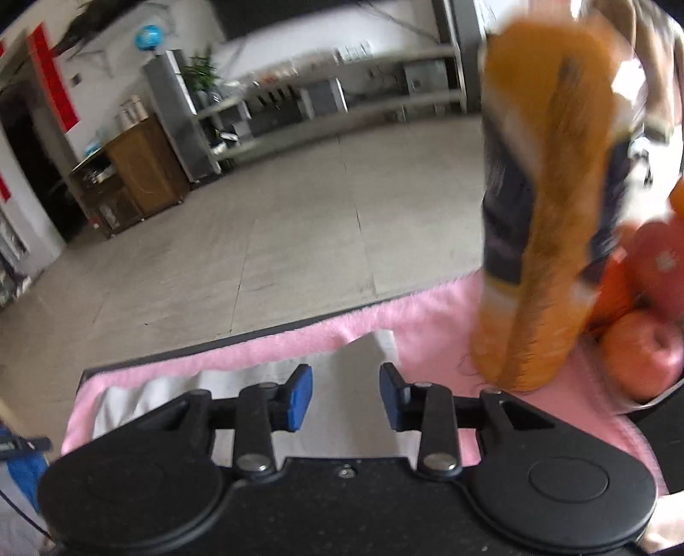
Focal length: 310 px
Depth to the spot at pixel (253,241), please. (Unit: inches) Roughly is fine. Approximately 48 in.
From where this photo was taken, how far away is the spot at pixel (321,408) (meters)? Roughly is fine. Approximately 0.27 m.
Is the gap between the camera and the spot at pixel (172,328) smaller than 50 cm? No.
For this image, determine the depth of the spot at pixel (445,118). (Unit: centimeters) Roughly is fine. Approximately 179 cm.
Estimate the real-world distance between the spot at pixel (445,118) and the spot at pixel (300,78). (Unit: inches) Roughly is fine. Approximately 38 in.
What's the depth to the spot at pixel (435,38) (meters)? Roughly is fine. Approximately 1.51 m.
